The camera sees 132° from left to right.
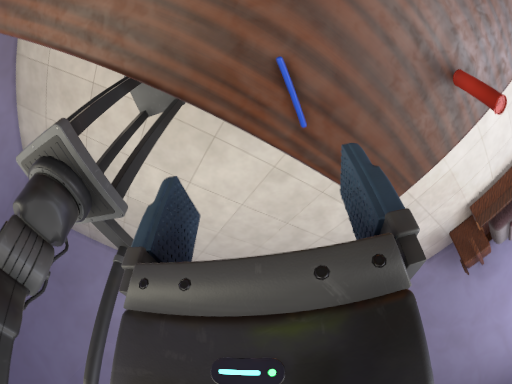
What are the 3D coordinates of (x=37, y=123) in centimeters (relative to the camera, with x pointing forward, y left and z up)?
(105.0, 168.2, 52.7)

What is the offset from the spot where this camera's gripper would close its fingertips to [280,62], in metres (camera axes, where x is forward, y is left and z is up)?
(0.154, -0.032, 0.185)

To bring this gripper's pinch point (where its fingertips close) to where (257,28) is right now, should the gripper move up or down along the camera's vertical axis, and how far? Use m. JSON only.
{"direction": "up", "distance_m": 0.228}

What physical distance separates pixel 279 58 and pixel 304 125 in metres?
0.122

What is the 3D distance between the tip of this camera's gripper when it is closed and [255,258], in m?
0.069

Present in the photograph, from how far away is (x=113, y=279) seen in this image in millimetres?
374

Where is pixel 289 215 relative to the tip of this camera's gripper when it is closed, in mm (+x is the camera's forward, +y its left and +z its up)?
(1595, -260, -190)

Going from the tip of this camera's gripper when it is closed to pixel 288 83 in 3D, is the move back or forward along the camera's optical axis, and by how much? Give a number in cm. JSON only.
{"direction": "forward", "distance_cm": 17.7}

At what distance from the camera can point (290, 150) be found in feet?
1.337

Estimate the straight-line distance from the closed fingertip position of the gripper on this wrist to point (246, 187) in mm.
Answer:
1390

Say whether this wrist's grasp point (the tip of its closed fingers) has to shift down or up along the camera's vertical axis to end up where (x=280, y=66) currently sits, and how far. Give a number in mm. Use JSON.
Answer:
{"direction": "up", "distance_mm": 180}

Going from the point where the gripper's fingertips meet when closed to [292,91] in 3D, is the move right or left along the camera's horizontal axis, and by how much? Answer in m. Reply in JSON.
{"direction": "right", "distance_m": 0.053}

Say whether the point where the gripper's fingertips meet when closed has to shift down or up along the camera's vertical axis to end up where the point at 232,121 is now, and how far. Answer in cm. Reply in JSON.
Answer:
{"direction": "up", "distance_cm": 11.7}

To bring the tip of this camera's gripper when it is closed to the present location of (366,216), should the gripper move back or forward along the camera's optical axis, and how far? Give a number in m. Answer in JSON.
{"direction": "back", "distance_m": 0.043}

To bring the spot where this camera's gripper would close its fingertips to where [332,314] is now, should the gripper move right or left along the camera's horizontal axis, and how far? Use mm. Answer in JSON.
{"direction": "right", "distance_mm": 16}

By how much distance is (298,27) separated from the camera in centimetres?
25.2

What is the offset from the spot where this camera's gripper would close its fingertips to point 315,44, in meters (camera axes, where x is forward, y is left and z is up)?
(0.138, -0.084, 0.213)

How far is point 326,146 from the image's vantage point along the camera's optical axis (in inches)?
15.64
